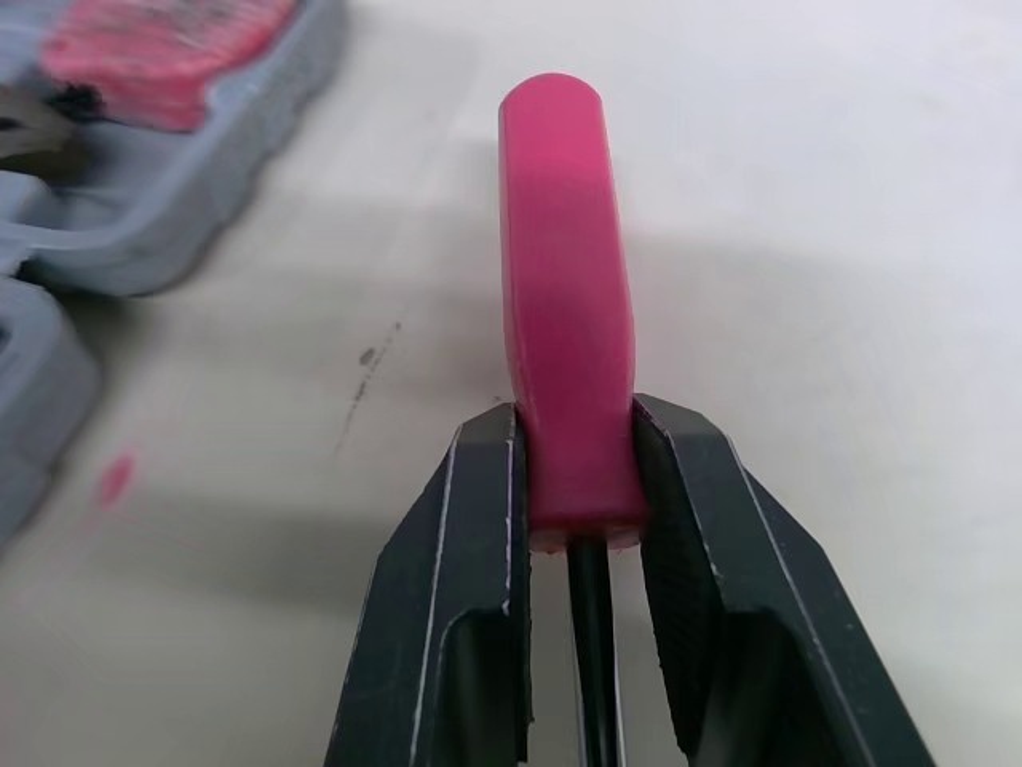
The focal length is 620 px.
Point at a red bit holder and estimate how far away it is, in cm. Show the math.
Position in the image: (566, 280)
Opposite edges: (505, 315), (629, 306)
Size in pixels = sqrt((629 - 505)^2 + (315 - 306)^2) = 124 px
Physical size ≈ 1.9 cm
Distance from the camera = focal length * physical size / size in pixels = 620 * 1.9 / 124 = 9.5 cm
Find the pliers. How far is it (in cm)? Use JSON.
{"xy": [583, 470], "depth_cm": 8.2}
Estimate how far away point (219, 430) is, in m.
0.121
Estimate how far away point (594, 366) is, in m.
0.089
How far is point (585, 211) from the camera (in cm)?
10.2
